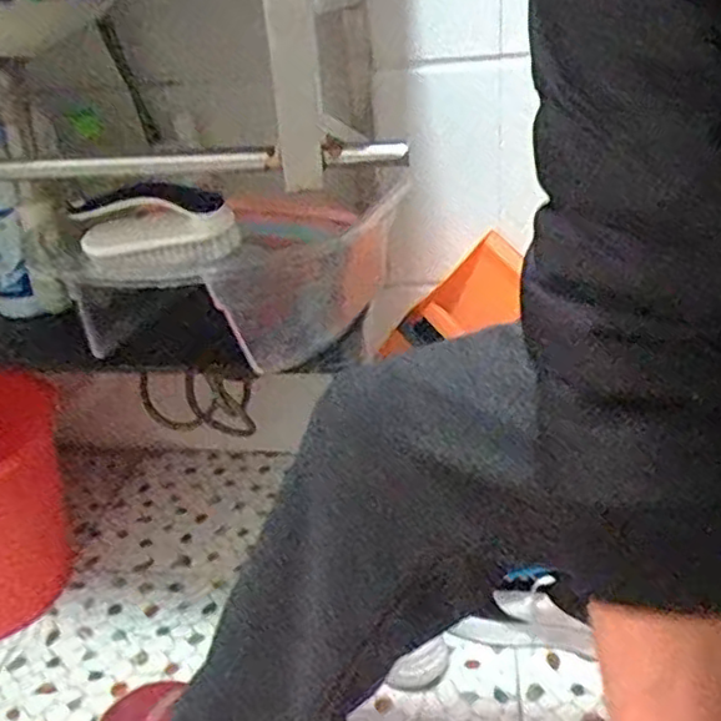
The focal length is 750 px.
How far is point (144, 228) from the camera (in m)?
0.608
